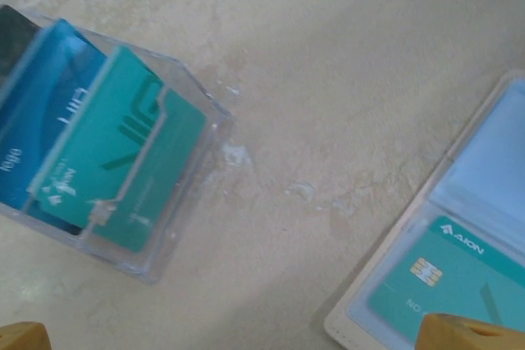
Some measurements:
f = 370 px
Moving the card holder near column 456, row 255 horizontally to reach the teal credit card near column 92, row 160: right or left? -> left
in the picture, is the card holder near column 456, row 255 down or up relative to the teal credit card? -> down
